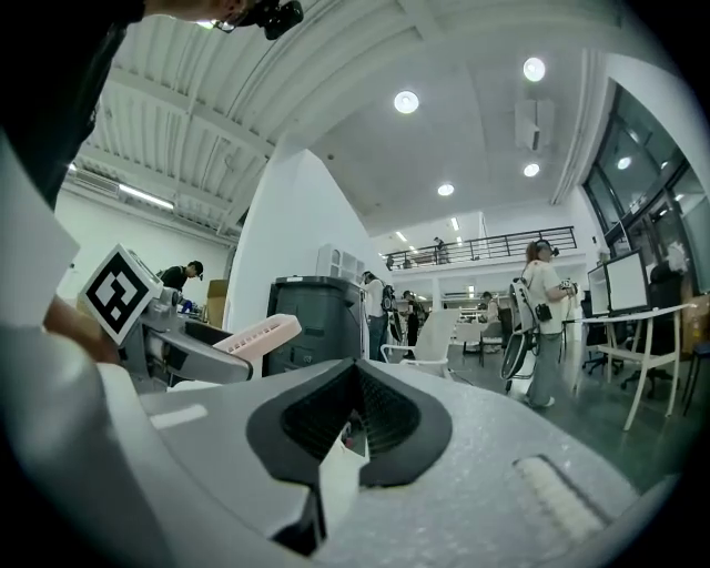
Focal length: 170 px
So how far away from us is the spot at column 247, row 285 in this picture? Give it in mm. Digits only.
932
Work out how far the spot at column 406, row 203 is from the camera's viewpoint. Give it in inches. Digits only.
232.5
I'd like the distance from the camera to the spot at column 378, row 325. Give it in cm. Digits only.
217.6
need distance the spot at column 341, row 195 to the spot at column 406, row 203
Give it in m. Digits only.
3.760
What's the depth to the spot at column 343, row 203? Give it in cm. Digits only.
316.4
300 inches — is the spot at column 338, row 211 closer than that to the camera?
Yes
